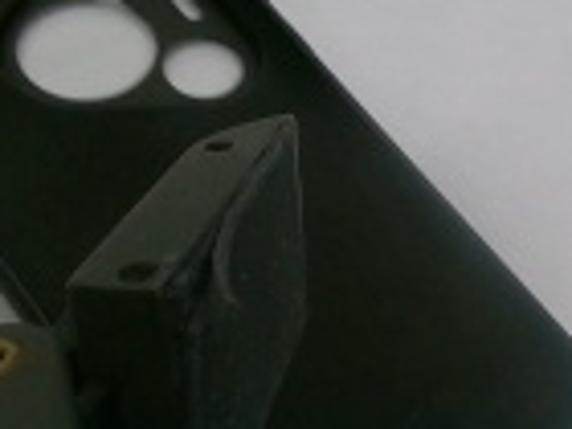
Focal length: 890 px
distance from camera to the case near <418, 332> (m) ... 0.18
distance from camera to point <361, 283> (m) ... 0.18
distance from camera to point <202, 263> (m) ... 0.08
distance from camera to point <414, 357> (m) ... 0.18
